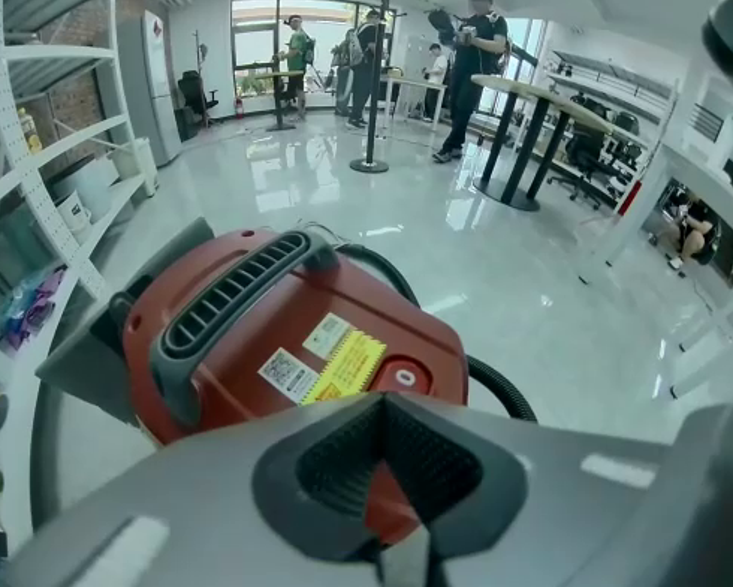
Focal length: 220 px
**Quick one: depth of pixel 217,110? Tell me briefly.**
Depth: 3.12m.

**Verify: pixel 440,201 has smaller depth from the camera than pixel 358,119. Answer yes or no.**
yes

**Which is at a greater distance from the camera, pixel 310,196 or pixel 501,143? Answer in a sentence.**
That would be pixel 501,143.

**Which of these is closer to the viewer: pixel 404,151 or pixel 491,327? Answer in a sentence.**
The nearer one is pixel 491,327.

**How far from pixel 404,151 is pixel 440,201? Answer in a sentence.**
My estimate is 1.05m.

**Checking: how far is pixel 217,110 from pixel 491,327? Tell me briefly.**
Around 5.35m.

